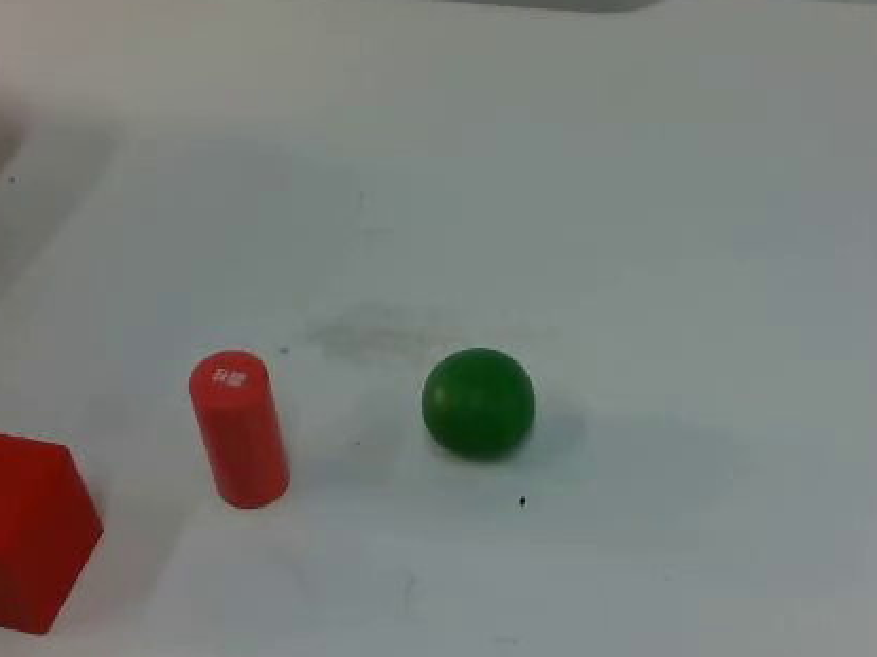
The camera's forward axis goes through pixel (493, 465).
- From the gripper camera's point of view, where exactly is the green ball? Please answer with x, y, z in meters using the axes x forward, y left, z up.
= 0.481, 0.006, 0.028
